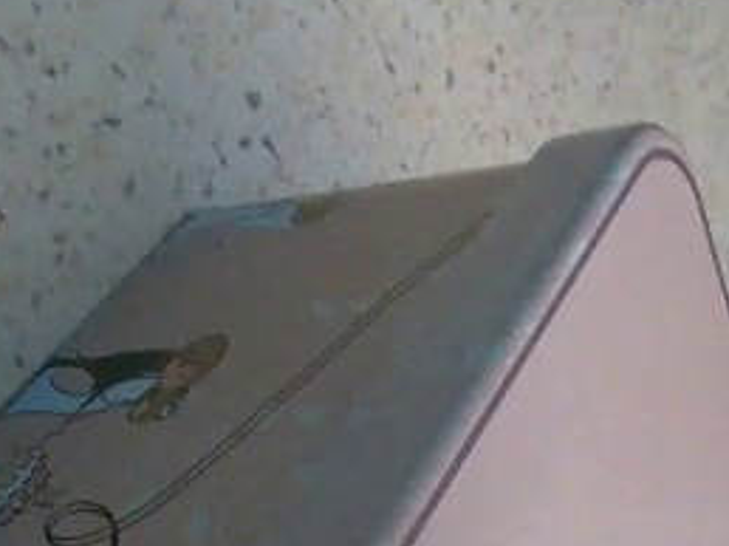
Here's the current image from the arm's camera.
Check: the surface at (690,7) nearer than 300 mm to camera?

No

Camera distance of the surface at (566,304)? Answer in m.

0.132 m

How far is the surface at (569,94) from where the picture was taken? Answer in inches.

12.9 in

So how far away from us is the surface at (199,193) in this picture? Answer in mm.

206 mm

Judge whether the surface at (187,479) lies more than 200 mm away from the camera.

No

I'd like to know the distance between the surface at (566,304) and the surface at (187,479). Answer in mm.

48 mm

